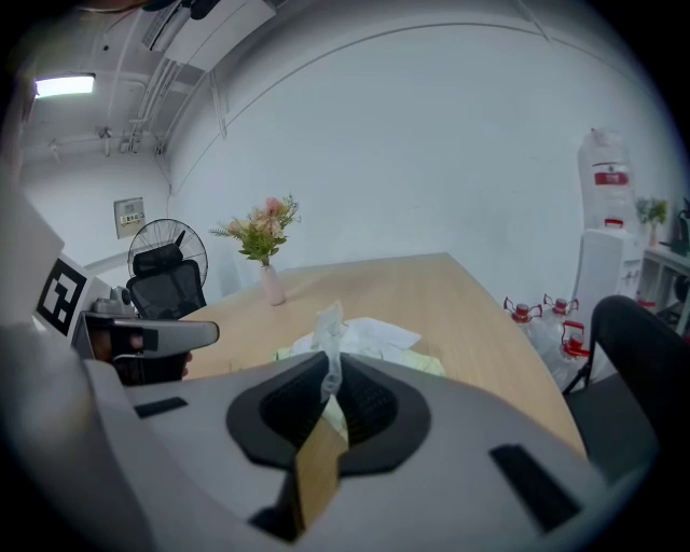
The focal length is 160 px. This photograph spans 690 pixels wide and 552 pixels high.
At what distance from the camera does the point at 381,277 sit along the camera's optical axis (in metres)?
0.535

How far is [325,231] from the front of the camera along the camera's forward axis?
2.968 feet

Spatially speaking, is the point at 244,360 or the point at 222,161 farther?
the point at 222,161

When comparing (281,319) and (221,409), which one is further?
(281,319)

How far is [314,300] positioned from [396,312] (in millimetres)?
241

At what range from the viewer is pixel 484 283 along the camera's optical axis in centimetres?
63.8

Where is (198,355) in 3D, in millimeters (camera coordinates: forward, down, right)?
(273, 179, -314)

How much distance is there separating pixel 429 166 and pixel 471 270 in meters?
0.516

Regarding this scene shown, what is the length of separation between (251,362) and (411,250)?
760 millimetres

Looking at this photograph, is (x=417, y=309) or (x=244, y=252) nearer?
(x=417, y=309)

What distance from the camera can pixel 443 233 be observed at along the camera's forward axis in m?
0.665

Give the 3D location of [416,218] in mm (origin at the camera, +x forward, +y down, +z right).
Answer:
(695, -265, 358)

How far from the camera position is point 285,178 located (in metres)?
0.895

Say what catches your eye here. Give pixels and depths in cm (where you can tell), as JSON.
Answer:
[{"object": "pack", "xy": [426, 363], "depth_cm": 13.1}, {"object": "thin white wipe", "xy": [327, 321]}]

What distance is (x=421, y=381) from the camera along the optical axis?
7.3 centimetres

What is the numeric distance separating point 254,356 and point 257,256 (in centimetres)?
27.0

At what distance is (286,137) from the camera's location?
80.3 centimetres

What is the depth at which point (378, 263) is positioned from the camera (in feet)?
2.330
